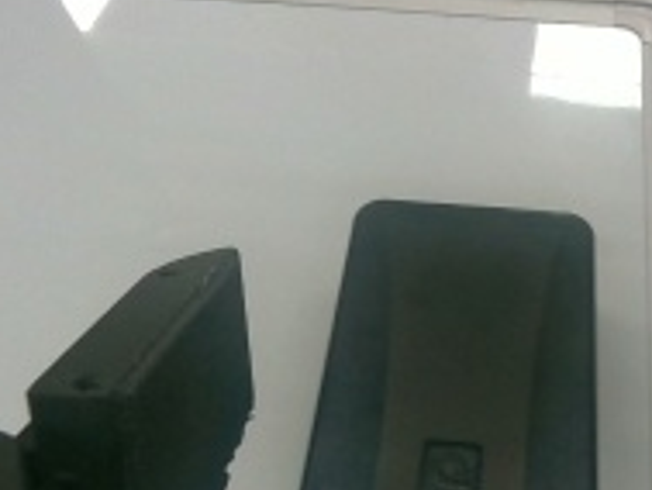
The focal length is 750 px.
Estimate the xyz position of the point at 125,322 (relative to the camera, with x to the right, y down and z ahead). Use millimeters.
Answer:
(-21, 9, 86)

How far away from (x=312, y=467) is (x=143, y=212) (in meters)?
0.11

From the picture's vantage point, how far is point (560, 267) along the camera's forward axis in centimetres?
14.5

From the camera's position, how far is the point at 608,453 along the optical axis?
6.00 inches

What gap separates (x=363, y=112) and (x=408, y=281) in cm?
9.0

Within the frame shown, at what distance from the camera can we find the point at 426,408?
13.1 cm

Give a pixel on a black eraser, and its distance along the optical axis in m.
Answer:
(457, 460), 0.125 m

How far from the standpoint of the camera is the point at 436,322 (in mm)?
142

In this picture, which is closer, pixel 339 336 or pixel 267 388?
pixel 339 336

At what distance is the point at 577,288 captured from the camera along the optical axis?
0.14 metres

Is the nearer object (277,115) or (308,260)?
(308,260)

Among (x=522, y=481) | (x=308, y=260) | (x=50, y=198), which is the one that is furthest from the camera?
(x=50, y=198)

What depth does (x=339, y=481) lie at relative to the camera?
4.98 inches

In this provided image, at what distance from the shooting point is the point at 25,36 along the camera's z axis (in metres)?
0.26

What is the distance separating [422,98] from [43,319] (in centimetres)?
12.0

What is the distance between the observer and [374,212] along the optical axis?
0.527 feet

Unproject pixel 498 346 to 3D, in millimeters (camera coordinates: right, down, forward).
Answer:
(33, 19, 137)

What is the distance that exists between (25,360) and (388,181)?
0.10 m
